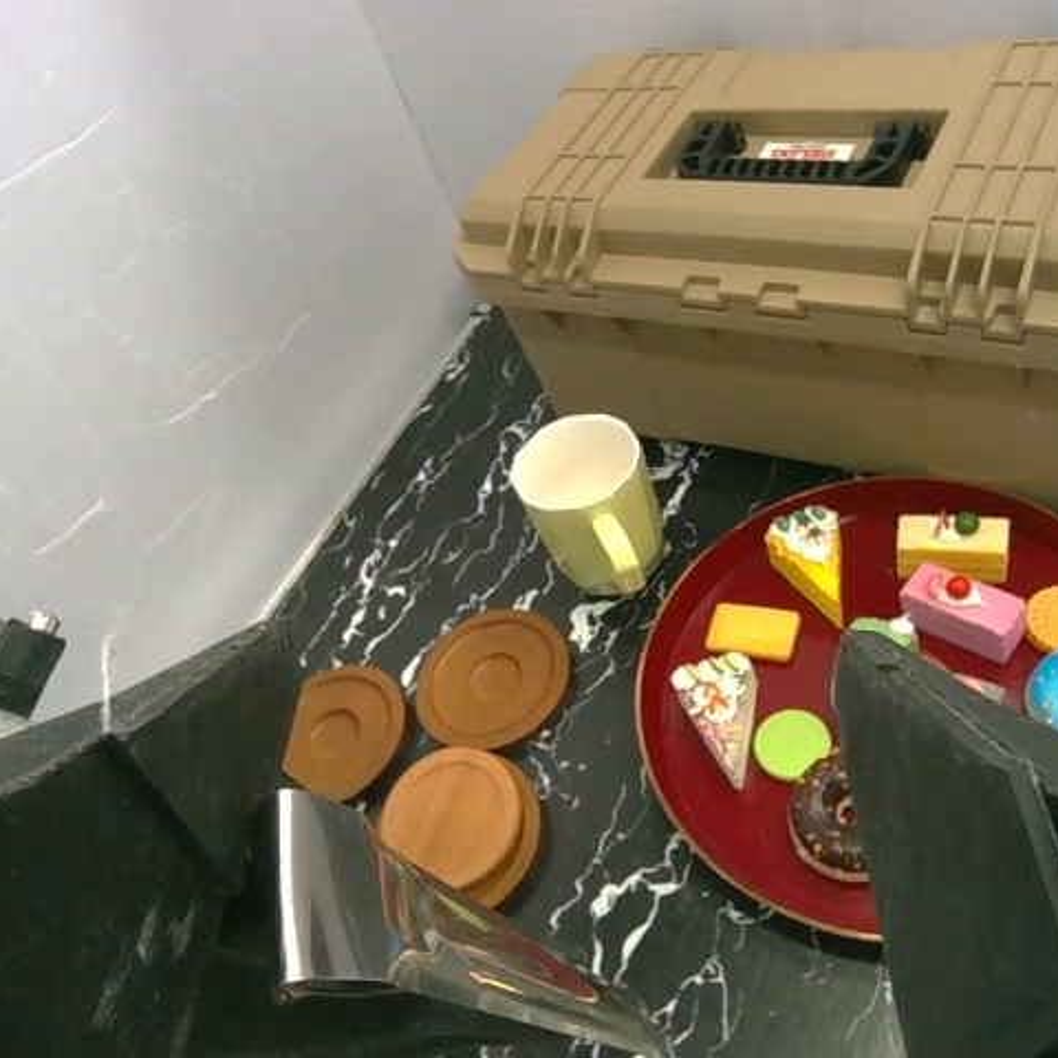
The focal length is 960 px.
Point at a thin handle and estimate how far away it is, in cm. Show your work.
Location: (607, 527)
Endpoints: (602, 515), (637, 591)
Span in pixels = √((637 - 602)² + (591 - 515)²) = 84 px
Physical span ≈ 5.1 cm
Depth = focal length · physical span / span in pixels = 960 · 5.1 / 84 = 58.3 cm
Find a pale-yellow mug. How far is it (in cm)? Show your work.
Location: (580, 474)
Endpoints: (541, 536), (649, 475)
Span in pixels = √((649 - 541)² + (536 - 475)²) = 124 px
Physical span ≈ 7.8 cm
Depth = focal length · physical span / span in pixels = 960 · 7.8 / 124 = 60.4 cm
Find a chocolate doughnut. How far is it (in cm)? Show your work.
Location: (821, 816)
Endpoints: (811, 769), (835, 878)
Span in pixels = √((835 - 811)² + (878 - 769)²) = 112 px
Physical span ≈ 5.7 cm
Depth = focal length · physical span / span in pixels = 960 · 5.7 / 112 = 48.9 cm
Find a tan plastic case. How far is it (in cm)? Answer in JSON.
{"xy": [900, 329], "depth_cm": 51.5}
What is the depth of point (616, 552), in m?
0.57
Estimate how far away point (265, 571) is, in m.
0.81
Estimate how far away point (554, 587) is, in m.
0.69
